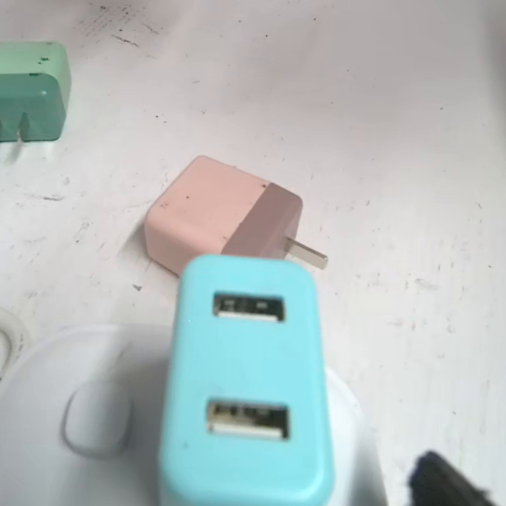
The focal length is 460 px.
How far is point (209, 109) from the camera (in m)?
0.240
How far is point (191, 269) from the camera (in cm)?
8.6
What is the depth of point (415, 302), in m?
0.169
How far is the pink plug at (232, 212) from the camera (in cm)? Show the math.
Physical span ≈ 5.6 cm
Edge pixels: (145, 216), (301, 210)
Span in the image = √((301 - 145)² + (216 - 210)²) = 156 px
Distance from the camera = focal length · physical span / span in the image = 460 · 5.6 / 156 = 16.5 cm
